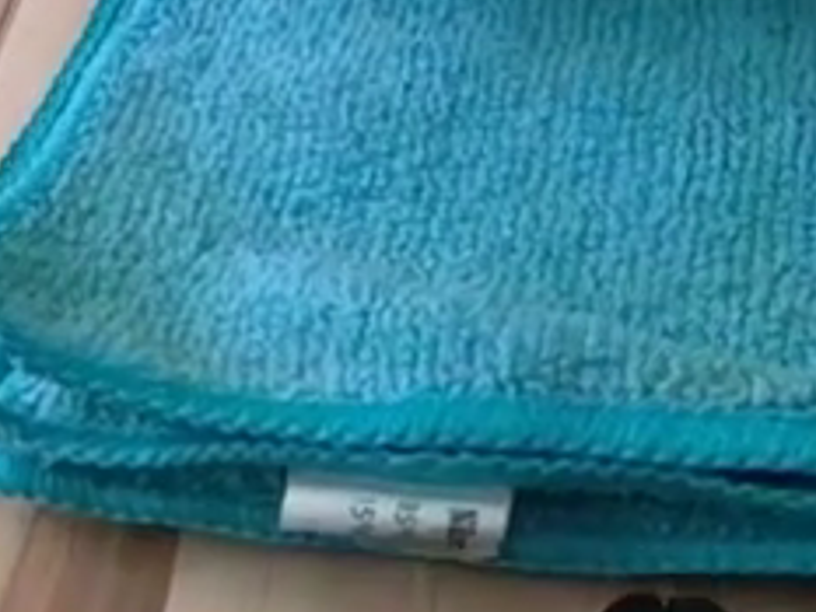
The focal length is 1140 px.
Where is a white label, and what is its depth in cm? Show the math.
Pixel: (390, 519)
Edge pixels: (282, 510), (509, 526)
Size in pixels = √((509 − 282)² + (526 − 510)²) = 228 px
Real size ≈ 2.1 cm
Distance = focal length × real size ÷ size in pixels = 1140 × 2.1 ÷ 228 = 10.5 cm
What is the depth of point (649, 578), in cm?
11.3
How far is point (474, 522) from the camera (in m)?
0.104
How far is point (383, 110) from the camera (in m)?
0.124
